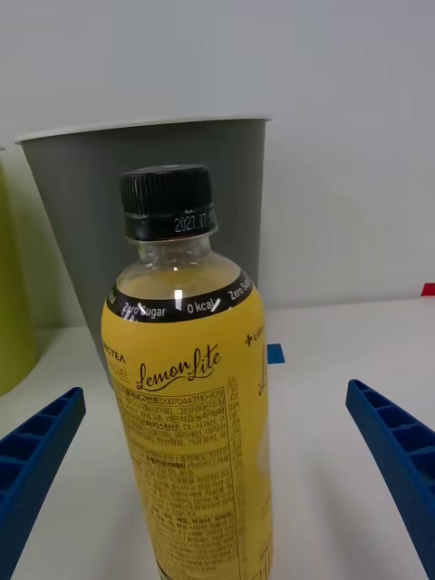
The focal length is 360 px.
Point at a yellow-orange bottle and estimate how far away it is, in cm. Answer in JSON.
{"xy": [185, 345], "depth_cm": 11.0}
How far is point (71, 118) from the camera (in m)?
0.362
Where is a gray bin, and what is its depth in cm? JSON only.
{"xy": [79, 182], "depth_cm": 22.7}
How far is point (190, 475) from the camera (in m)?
0.129
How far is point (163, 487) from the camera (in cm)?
13.5
